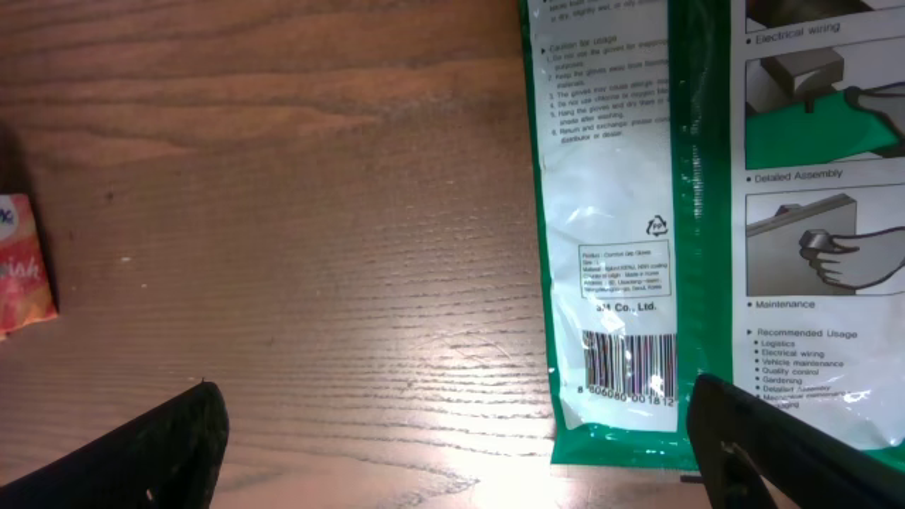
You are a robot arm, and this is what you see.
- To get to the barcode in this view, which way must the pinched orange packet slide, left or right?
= right
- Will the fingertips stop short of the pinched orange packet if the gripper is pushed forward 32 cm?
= No.
